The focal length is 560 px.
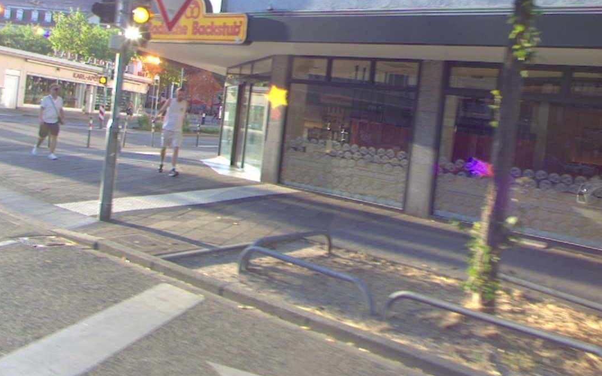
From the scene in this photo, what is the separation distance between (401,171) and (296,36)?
9.91 ft

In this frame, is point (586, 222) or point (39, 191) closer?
point (586, 222)

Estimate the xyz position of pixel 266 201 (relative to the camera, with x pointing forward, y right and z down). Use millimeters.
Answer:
(9987, -593, 224)

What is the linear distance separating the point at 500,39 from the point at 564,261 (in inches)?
123

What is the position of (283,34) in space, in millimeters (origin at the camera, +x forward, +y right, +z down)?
(9447, -300, -2528)

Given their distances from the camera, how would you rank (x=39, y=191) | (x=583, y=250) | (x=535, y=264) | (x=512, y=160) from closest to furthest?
(x=512, y=160)
(x=535, y=264)
(x=583, y=250)
(x=39, y=191)

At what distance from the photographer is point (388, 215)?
9636 mm

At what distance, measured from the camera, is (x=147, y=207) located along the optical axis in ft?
28.7

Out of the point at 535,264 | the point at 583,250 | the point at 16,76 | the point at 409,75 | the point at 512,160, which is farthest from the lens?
the point at 16,76

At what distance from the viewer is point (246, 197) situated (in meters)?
10.2

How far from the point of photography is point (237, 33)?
1010 cm

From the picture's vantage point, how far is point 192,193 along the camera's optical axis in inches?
400

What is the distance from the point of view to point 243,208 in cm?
934

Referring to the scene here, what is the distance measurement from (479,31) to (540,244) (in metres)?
3.41

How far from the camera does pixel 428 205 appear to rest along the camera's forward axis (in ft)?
31.8

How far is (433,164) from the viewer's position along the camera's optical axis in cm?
963

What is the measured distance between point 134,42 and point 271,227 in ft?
9.86

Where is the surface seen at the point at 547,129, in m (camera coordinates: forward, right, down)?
(17.22, 7.96, -1.79)

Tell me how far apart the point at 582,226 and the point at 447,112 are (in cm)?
293

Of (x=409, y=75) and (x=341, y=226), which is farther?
(x=409, y=75)

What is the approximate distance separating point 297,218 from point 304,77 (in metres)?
4.27

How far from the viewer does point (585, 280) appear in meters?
6.63
